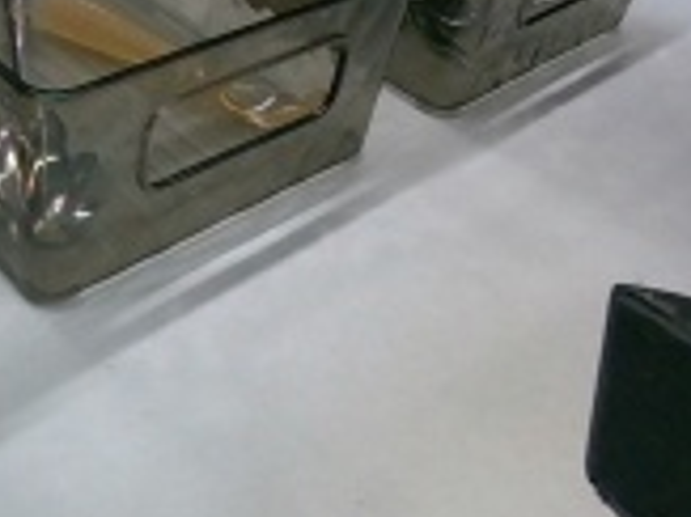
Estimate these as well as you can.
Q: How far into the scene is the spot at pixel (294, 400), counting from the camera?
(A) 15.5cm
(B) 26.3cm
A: B
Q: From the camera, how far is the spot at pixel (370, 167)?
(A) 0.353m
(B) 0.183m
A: A
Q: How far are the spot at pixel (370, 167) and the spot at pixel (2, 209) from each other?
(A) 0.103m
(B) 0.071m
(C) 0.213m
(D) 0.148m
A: D
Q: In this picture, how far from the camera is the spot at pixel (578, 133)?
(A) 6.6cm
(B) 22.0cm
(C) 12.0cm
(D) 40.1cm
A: D
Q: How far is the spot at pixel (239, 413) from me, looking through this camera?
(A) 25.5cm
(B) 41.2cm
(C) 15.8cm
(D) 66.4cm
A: A
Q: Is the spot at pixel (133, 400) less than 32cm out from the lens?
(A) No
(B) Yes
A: B
